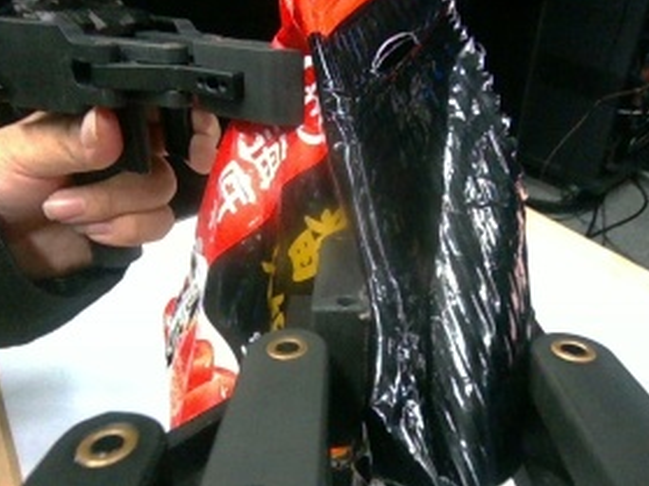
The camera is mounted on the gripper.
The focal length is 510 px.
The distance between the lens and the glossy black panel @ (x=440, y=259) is 8.0 cm.
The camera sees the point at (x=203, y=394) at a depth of 16.4 cm.
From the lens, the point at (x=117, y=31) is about 19.3 cm away.
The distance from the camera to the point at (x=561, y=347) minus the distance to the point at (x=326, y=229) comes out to -4.5 cm.
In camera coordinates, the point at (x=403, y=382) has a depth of 7.5 cm.
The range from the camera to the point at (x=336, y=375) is 7.8 cm.
